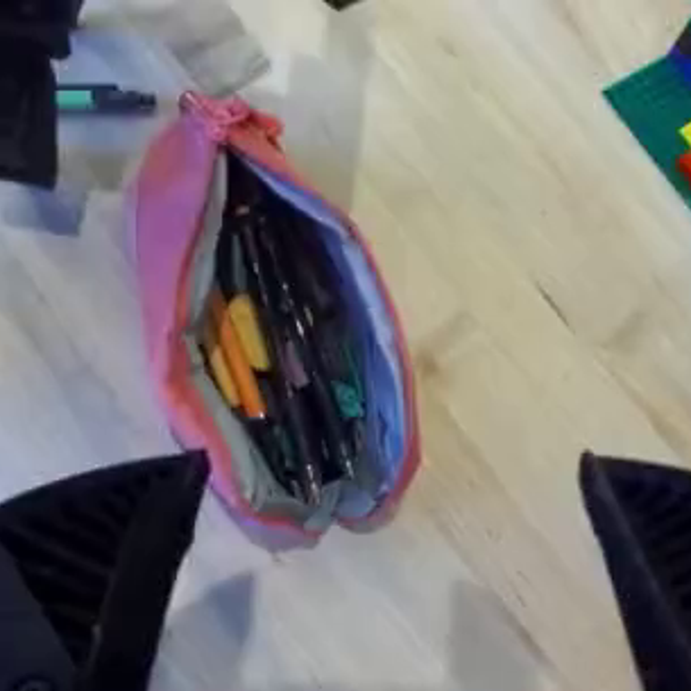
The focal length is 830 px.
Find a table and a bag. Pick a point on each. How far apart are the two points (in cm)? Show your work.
Table: at (603, 431), depth ≈ 46.3 cm
Bag: at (275, 340), depth ≈ 40.7 cm
Gap in the image plane ≈ 18.2 cm
Depth gap = 46.3 − 40.7 = 5.6 cm
Total distance = √(gap in the image plane² + depth gap²) = √(18.2² + 5.6²) = 19.0 cm
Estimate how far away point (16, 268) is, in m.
0.430
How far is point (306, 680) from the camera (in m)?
0.404
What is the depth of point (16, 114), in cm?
36.2
